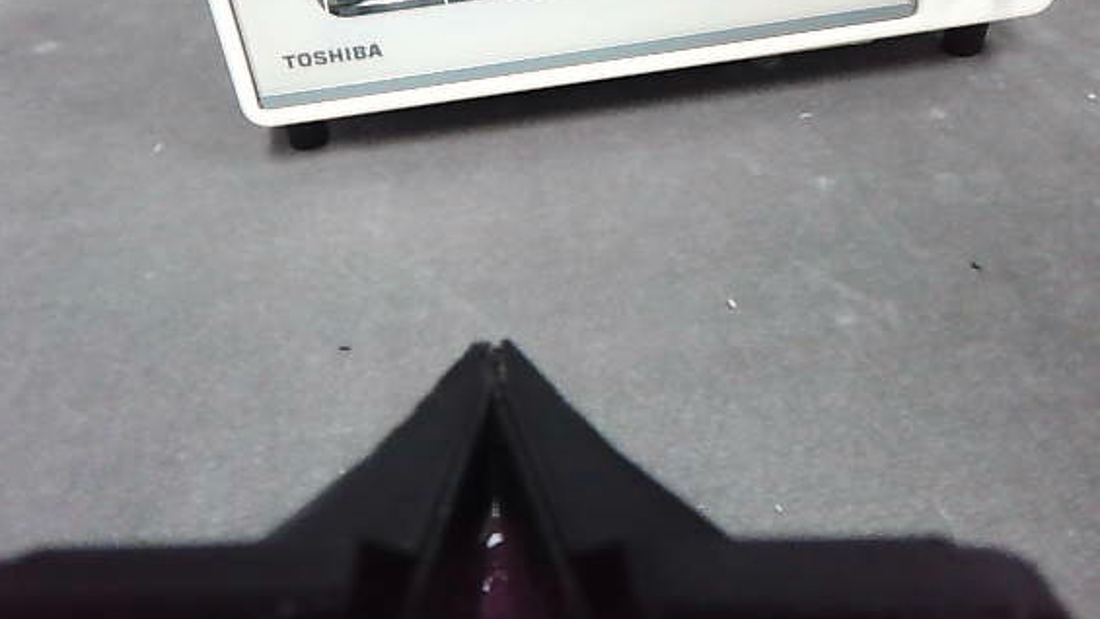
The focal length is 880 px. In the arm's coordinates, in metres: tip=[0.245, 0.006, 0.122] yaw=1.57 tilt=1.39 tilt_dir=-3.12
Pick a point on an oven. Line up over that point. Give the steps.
Oven: pixel (594, 45)
Where the gripper would land: below the image
Gap right in the image ≈ 0.038 m
Gap up in the image ≈ 0.277 m
Image right, in the arm's axes = (cos(yaw), sin(yaw)) = (cos(1.57), sin(1.57)) = (0.001, 1.000)
Image up, in the arm's axes = (-sin(yaw), cos(yaw)) = (-1.000, 0.001)
Move = gap right × image right + gap up × image up = 0.038 × (0.001, 1.000) + 0.277 × (-1.000, 0.001) = (-0.277, 0.038) m
Target = tip + move = (0.245, 0.006) + (-0.277, 0.038) = (-0.032, 0.044) m
Distance to move = √((-0.277)² + 0.038²) = 0.280 m
Lined up before the move (within 0.02 m)? 0.280 ≥ 0.02, so no
